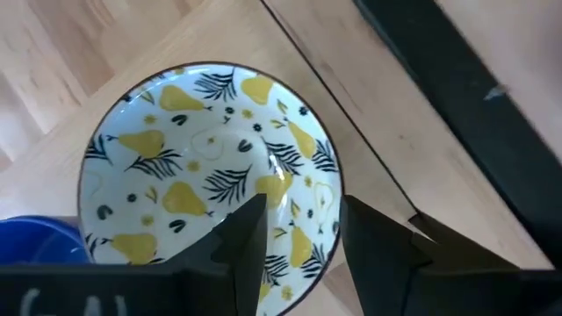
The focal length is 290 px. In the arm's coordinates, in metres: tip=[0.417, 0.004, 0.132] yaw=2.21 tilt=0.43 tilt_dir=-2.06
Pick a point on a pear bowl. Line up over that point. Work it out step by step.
Pear bowl: pixel (176, 167)
Where the gripper would land: (314, 203)
Gap right in the image ≈ -0.075 m
Gap up in the image ≈ 0.017 m
Image right, in the arm's axes = (cos(yaw), sin(yaw)) = (cos(2.21), sin(2.21)) = (-0.597, 0.803)
Image up, in the arm's axes = (-sin(yaw), cos(yaw)) = (-0.803, -0.597)
Move = gap right * image right + gap up * image up = -0.075 * (-0.597, 0.803) + 0.017 * (-0.803, -0.597) = (0.031, -0.070) m
New position = tip + move = (0.417, 0.004) + (0.031, -0.070) = (0.448, -0.066) m
Distance to move = sqrt(0.031^2 + (-0.070)^2) = 0.077 m
Already lined up (within 0.02 m)? 0.077 >= 0.02, so no
